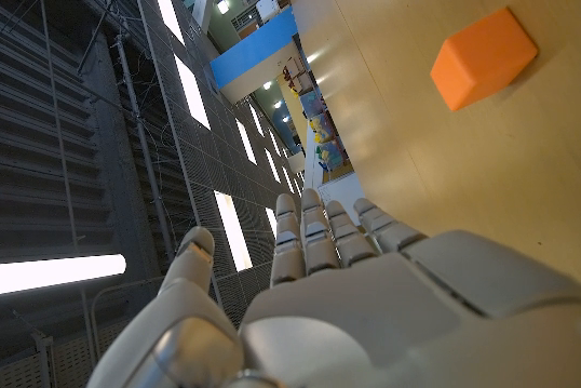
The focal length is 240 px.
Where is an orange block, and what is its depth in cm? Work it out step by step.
Location: (488, 52)
Endpoints: (465, 29), (499, 89)
Size in pixels = √((499 − 465)² + (89 − 29)²) = 69 px
Actual size ≈ 5.2 cm
Depth = focal length × actual size / size in pixels = 240 × 5.2 / 69 = 18.1 cm
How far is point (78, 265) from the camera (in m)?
1.531
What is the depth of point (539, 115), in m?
0.181
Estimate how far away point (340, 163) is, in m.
4.943
